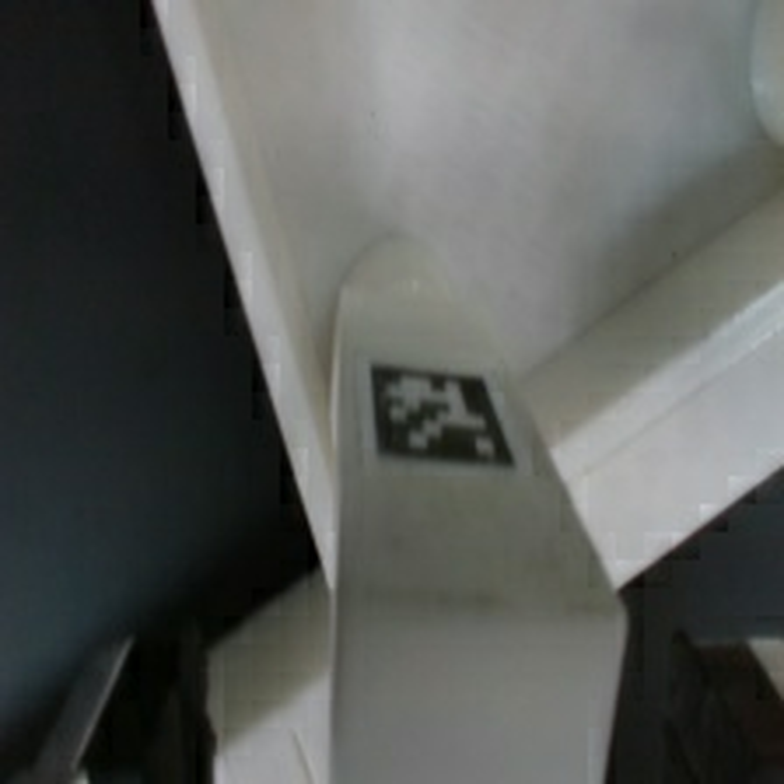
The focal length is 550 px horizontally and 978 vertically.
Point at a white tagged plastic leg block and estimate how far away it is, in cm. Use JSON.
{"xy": [481, 631], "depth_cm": 5.9}
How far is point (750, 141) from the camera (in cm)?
14.5
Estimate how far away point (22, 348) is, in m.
0.139
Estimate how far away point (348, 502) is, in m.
0.068
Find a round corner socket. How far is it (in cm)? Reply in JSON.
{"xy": [761, 68], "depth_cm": 13.8}
